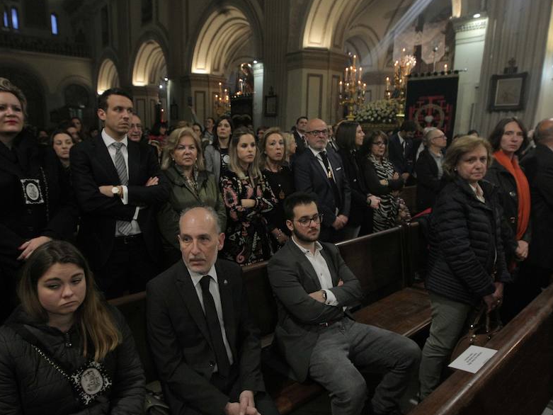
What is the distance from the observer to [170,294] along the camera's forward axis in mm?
1806

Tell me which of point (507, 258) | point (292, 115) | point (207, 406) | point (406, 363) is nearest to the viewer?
point (207, 406)

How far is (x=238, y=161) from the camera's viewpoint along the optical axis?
323 centimetres

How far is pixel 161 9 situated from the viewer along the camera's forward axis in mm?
15141

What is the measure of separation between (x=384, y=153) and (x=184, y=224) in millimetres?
2895

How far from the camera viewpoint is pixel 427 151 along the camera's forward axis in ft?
14.2

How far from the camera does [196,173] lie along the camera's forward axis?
2930mm

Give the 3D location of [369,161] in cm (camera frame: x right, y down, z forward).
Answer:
(95, -47, 403)

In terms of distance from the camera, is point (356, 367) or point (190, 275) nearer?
point (190, 275)

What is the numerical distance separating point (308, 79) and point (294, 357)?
9045 millimetres

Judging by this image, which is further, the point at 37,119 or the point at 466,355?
the point at 37,119

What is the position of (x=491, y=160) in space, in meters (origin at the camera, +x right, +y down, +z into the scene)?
(1.42, -0.31, 2.62)

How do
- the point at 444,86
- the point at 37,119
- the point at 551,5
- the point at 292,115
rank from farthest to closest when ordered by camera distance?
1. the point at 37,119
2. the point at 292,115
3. the point at 444,86
4. the point at 551,5

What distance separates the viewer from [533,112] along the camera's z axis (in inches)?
258

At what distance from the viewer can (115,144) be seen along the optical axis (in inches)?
97.1

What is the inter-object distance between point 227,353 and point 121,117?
61.6 inches

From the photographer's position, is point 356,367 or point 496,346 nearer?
point 496,346

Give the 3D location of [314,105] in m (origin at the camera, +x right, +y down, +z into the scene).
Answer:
(1.01, -2.71, 10.41)

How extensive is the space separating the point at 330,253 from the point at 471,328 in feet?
2.98

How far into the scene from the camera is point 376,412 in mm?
2156

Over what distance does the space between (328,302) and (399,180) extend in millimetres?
2283

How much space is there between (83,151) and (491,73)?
7031 millimetres

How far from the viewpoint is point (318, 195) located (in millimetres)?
3566
